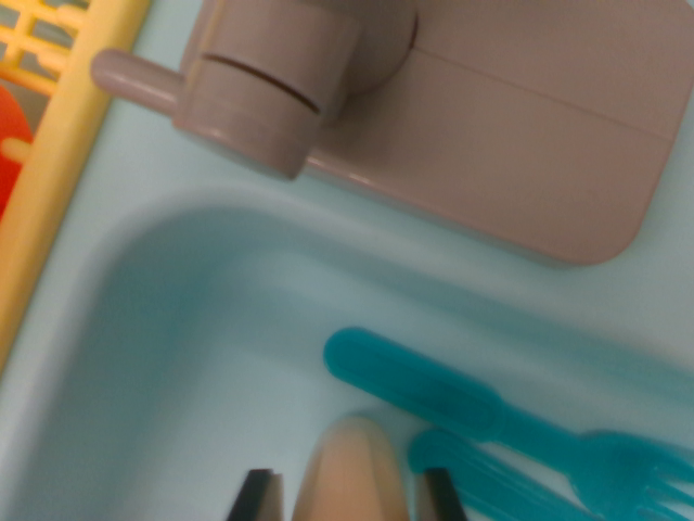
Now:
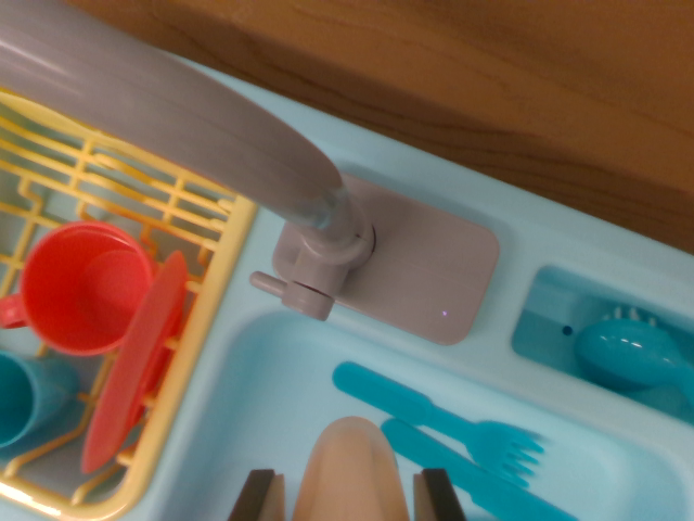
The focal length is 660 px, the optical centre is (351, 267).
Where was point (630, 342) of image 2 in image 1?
out of view
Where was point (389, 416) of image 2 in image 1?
[427, 424]
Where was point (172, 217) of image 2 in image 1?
[23, 58]
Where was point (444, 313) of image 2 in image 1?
[577, 191]
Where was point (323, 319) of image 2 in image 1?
[289, 178]
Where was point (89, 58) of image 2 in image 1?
out of view
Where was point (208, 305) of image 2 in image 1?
[46, 190]
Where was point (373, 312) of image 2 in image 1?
[410, 190]
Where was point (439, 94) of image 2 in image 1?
out of view
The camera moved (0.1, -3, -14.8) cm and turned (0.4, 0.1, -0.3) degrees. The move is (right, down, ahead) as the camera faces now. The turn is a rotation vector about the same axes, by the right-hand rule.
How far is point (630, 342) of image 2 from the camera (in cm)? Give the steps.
Same point in image 1: out of view, so can't triangulate
Estimated depth ~ 28.5 cm
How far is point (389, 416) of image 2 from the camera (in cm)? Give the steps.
Same point in image 1: (427, 424)
Lens distortion: small
Corrected for the turn = (427, 424) rotated by (-0.4, -0.1, 0.3) degrees = (425, 429)
Shift in x = 425 - 389 = 36 px
Pixels from centre = 425 - 351 = 74 px
Depth = (focal length * move right - pixels from centre * move ahead) / shift = (660 * 0.1 - 74 * (-14.8)) / 36 = (66 - (-1095.2)) / 36 = 1161.2 / 36 = 32.3 cm
